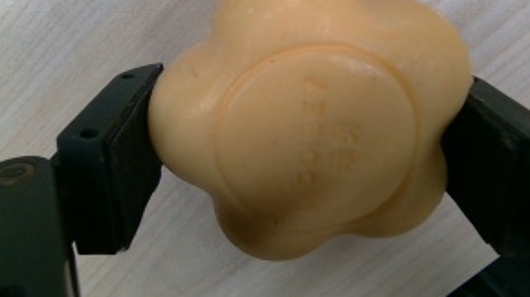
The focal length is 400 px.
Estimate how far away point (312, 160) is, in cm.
7.5
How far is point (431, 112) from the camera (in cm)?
7.8
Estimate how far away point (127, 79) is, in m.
0.090
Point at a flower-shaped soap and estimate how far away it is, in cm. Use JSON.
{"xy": [303, 107], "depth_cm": 7.2}
